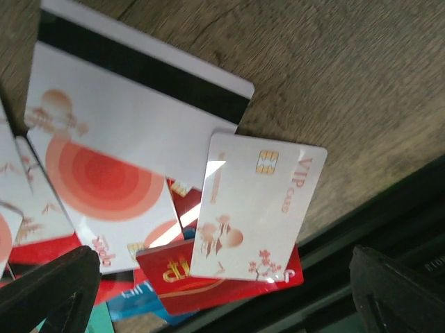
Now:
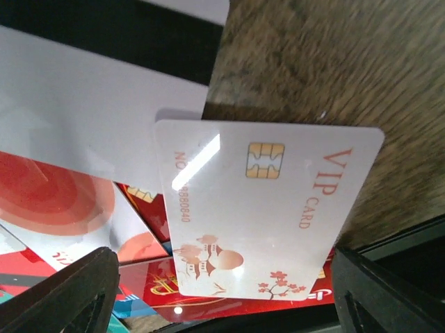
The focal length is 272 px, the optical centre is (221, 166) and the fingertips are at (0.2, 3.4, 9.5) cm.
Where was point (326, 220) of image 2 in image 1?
[297, 206]
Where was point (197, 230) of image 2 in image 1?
[218, 211]
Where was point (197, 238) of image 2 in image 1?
[216, 218]
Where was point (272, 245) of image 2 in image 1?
[264, 225]
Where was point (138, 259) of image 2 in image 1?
[160, 244]
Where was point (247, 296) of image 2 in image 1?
[239, 276]
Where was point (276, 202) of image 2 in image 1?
[270, 190]
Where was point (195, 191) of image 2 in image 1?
[224, 180]
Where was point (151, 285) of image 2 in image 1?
[164, 270]
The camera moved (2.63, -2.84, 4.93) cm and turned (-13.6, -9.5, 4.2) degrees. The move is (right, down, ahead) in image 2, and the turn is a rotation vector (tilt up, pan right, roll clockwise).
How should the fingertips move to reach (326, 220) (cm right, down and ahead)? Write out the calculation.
Match in image 1: (297, 206)
Lens distortion: small
Without the rotation = (297, 206) rotated by (13.6, 9.5, -4.2) degrees = (349, 134)
Parallax in y = 134 − 220 = -86 px
Pixels from centre = 134 − 166 = -32 px
Depth = (focal length × move down − pixels from centre × move ahead) / parallax = (272 × (-2.84) − (-32) × 4.93) / (-86) = (-772.48 − (-157.76)) / (-86) = -614.72 / (-86) = 7.1 cm
Right of the camera = (x − centre x) × depth / focal length = (326 − 221) × 7.1 / 272 = 2.7 cm
Down from the camera = (y − centre y) × depth / focal length = (220 − 166) × 7.1 / 272 = 1.4 cm
Offset = (right, down, depth) − fingertips = (2.7, 1.4, 7.1) − (0.2, 3.4, 9.5) = (2.5, -2.0, -2.4) cm
Between the fingers? no
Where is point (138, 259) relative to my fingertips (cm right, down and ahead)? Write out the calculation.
Match in image 1: (160, 244)
Lens distortion: small
Without the rotation = (160, 244) rotated by (13.6, 9.5, -4.2) degrees = (211, 179)
Parallax in y = 179 − 259 = -80 px
Pixels from centre = 179 − 166 = 13 px
Depth = (focal length × move down − pixels from centre × move ahead) / parallax = (272 × (-2.84) − 13 × 4.93) / (-80) = (-772.48 − 64.09) / (-80) = -836.57 / (-80) = 10.5 cm
Right of the camera = (x − centre x) × depth / focal length = (138 − 221) × 10.5 / 272 = -3.2 cm
Down from the camera = (y − centre y) × depth / focal length = (259 − 166) × 10.5 / 272 = 3.6 cm
Offset = (right, down, depth) − fingertips = (-3.2, 3.6, 10.5) − (0.2, 3.4, 9.5) = (-3.4, 0.2, 1.0) cm
Between the fingers? maybe
